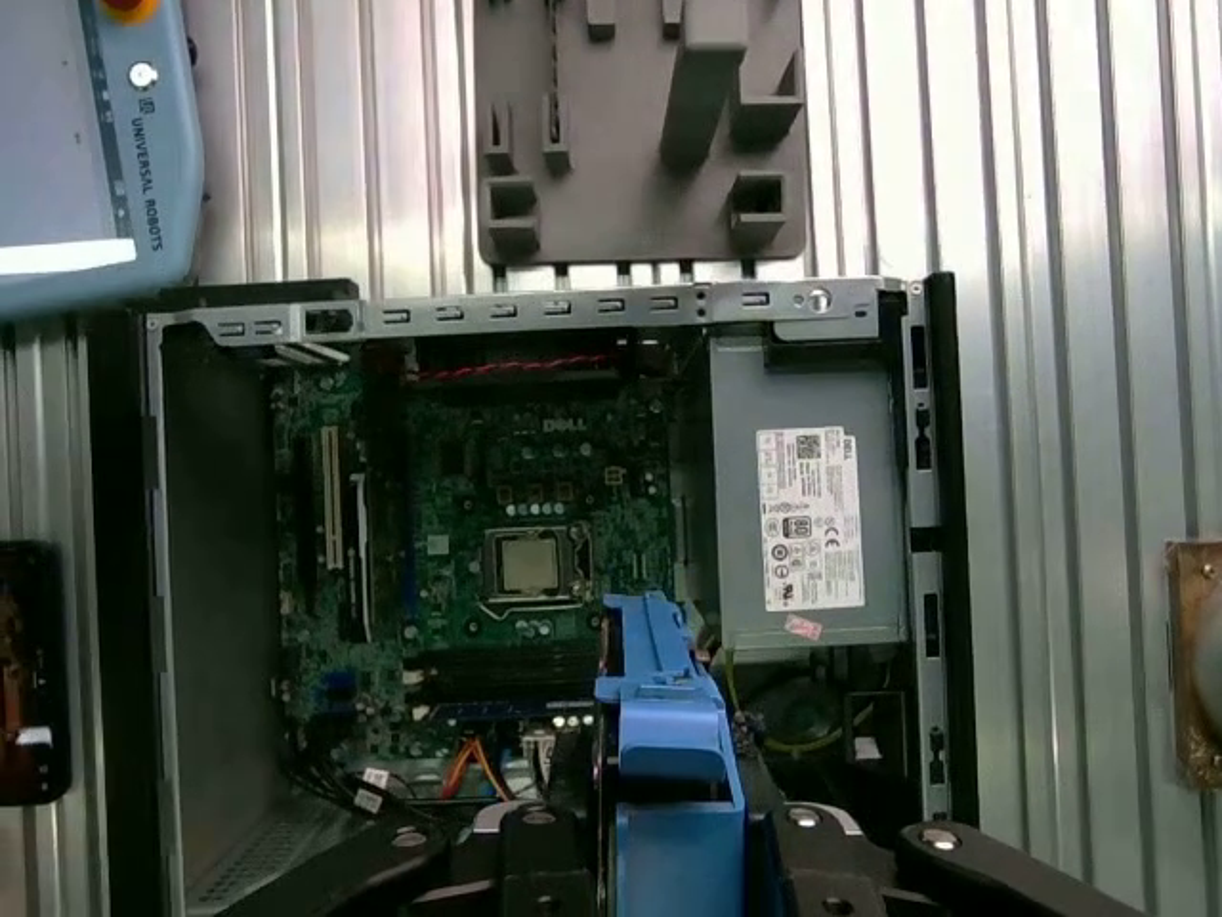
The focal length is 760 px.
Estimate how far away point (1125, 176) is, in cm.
48.3
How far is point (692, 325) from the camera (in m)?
0.317
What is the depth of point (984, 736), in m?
0.478
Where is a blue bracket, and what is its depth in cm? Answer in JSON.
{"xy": [673, 721], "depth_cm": 13.2}
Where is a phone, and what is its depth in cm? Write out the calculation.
Position in the image: (35, 755)
Opposite edges: (35, 543), (35, 803)
Size in the image = 803 − 543 = 260 px
Physical size ≈ 16.3 cm
Depth = focal length × physical size / size in the image = 760 × 16.3 / 260 = 47.6 cm
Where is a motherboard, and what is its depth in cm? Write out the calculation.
Position in the image: (461, 524)
Opposite edges: (279, 559), (672, 549)
Size in the image = √((672 − 279)² + (559 − 549)²) = 393 px
Physical size ≈ 24.1 cm
Depth = focal length × physical size / size in the image = 760 × 24.1 / 393 = 46.6 cm
